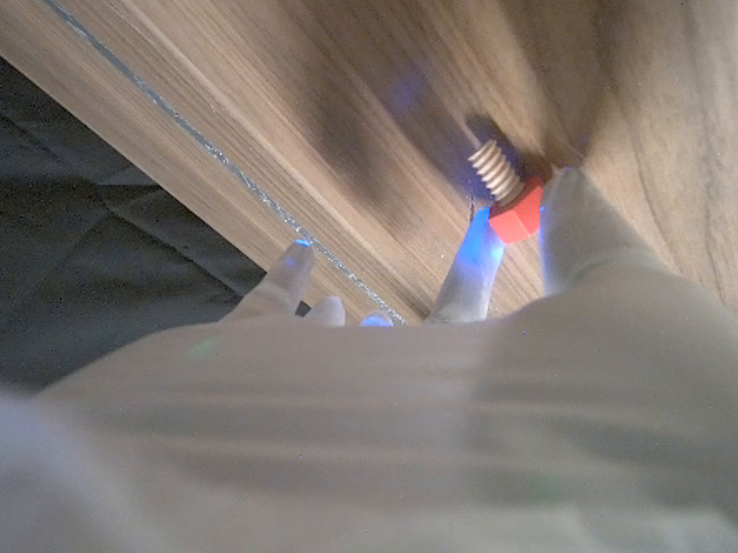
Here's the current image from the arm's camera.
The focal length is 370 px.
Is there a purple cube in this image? no
distance camera pixel (350, 39) Close to 14.6 centimeters.
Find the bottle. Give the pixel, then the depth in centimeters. The camera can't see the bottle from here.
Find the screw and give the pixel. (502, 180)
